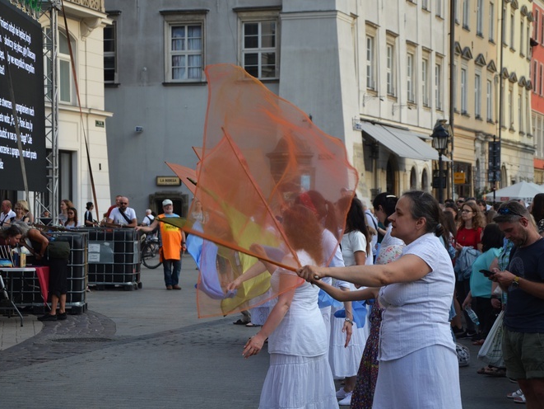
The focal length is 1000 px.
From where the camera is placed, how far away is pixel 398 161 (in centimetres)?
3814

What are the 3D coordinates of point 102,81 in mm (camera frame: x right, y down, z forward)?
(-4951, -3593, 29084)

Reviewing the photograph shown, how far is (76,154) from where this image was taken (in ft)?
91.4

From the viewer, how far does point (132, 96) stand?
34178 mm

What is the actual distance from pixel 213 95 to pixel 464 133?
42903mm

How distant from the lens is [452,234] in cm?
1190

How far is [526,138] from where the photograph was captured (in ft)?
200

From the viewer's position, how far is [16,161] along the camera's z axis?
1674cm

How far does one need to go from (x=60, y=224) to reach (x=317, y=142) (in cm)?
1718

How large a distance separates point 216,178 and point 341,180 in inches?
29.1

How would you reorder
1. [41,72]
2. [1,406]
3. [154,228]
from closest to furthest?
[1,406] → [41,72] → [154,228]

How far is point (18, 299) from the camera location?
1503cm

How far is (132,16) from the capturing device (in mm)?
34084

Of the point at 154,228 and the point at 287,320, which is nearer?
the point at 287,320

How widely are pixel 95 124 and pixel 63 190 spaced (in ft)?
7.19

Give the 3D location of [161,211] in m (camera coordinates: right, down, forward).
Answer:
(-3.69, 0.23, 33.30)

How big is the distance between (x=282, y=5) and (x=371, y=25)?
14.1 ft

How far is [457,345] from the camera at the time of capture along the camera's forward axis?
10.8 m

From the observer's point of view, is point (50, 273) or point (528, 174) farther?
point (528, 174)

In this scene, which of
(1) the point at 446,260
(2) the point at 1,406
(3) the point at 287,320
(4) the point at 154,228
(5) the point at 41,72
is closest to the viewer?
(1) the point at 446,260

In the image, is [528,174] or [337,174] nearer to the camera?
[337,174]

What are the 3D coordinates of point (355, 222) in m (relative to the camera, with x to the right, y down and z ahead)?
(0.73, 0.16, 8.81)

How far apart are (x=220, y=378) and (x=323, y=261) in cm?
485
